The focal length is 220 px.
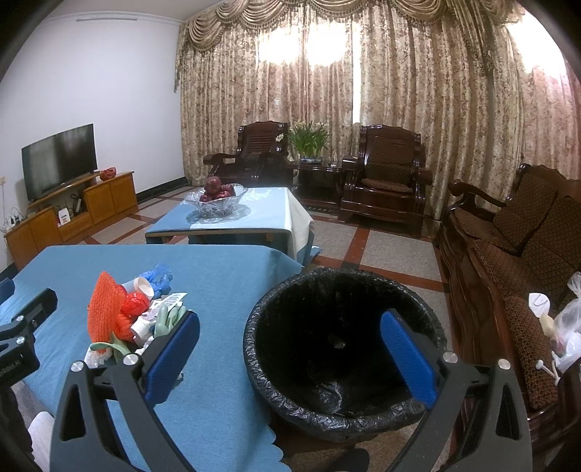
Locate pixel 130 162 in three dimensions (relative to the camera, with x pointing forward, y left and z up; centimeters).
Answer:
(254.9, 242.3, 128.8)

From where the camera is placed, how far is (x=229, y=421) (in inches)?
8.46

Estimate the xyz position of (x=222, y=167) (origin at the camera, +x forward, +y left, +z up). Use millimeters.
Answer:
(2516, 839, 974)

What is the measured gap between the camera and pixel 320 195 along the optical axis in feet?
7.730

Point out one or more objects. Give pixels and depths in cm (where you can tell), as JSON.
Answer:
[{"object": "orange net", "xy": [104, 309]}, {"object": "black bag", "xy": [341, 349], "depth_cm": 48.6}, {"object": "sofa", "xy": [516, 247]}]

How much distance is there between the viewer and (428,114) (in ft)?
5.990

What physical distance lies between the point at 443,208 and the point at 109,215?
13.607 feet

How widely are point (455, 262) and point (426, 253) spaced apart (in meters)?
0.508

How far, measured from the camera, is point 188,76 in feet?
8.934

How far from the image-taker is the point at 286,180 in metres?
2.534

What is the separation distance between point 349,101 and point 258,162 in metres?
1.317

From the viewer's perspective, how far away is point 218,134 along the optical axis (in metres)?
3.048

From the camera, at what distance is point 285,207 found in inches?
35.88

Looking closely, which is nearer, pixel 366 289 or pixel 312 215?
pixel 366 289

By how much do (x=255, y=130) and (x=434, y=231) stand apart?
8.055 feet

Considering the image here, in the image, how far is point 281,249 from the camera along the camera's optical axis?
0.769 meters

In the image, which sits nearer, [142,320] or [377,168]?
[142,320]

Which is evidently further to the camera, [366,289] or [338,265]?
[338,265]
